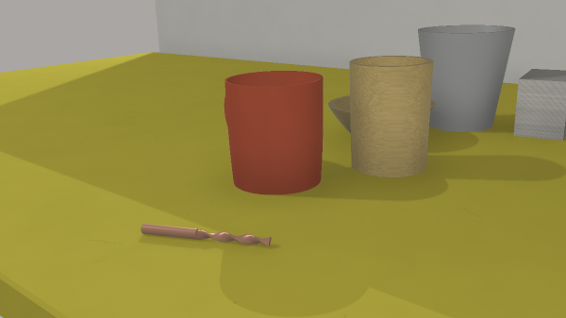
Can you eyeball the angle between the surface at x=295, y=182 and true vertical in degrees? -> 4°
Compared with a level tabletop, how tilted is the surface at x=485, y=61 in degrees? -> 82°
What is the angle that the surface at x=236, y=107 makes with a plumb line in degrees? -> 1°
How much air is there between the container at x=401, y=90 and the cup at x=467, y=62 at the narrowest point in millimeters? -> 84 millimeters
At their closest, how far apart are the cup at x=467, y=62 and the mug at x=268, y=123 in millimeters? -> 160 millimeters
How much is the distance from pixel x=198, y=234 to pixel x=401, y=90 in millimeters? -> 182 millimeters
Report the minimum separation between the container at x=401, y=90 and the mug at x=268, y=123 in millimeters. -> 26 millimeters
